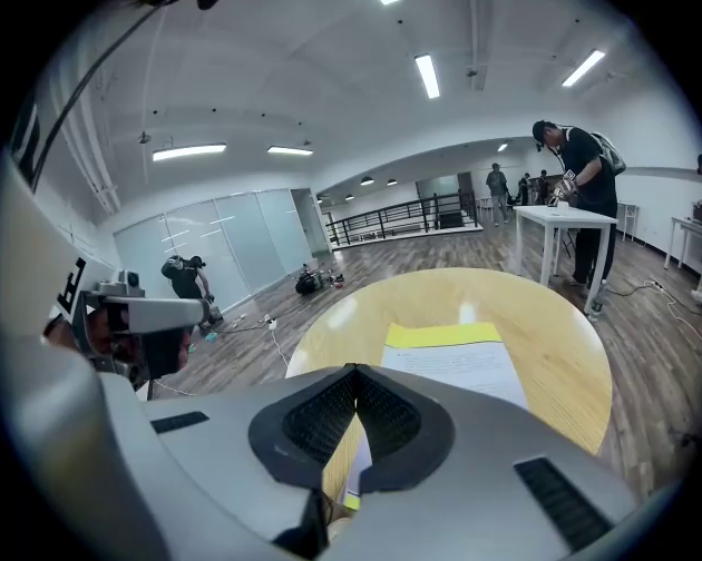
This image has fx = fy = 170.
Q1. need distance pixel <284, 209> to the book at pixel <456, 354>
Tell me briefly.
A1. Between pixel <284, 209> and the book at pixel <456, 354>, the distance is 5.20 meters.

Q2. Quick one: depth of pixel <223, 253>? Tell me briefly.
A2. Pixel <223, 253> sits 3.22 meters from the camera.

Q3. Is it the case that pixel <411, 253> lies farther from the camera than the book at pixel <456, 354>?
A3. Yes.

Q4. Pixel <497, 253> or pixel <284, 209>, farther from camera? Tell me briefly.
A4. Measured from the camera, the farther of pixel <497, 253> and pixel <284, 209> is pixel <284, 209>.

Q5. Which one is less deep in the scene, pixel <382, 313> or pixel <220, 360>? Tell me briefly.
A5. Between pixel <382, 313> and pixel <220, 360>, the one more in the foreground is pixel <382, 313>.

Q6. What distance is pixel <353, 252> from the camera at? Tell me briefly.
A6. In camera coordinates, pixel <353, 252> has a depth of 4.83 meters.

